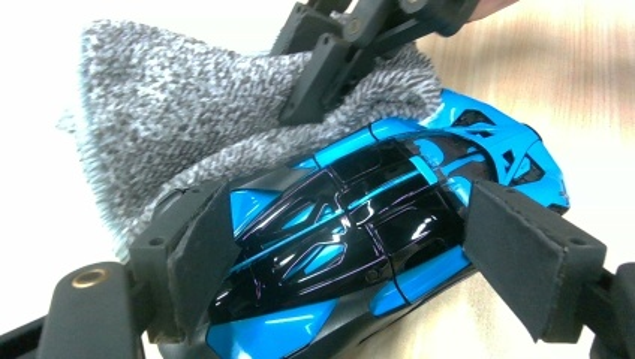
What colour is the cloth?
Mottled grey

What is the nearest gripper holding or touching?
Its jaws are on either side of the toy car, though it isn't clear whether they are touching it.

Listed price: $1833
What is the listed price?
$1833

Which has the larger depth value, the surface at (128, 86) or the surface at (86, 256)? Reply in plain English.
That would be the surface at (86, 256).

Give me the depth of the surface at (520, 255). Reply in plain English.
0.069 m, roughly.

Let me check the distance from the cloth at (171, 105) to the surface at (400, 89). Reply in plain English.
It comes to 0.084 m.

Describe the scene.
A shiny blue and black toy car sits on a light surface, partly wood-grained, with the dark jaws of a gripper on either side in the foreground. Behind it, another dark gripper reaches in over a fuzzy grey cloth that lies against the car.

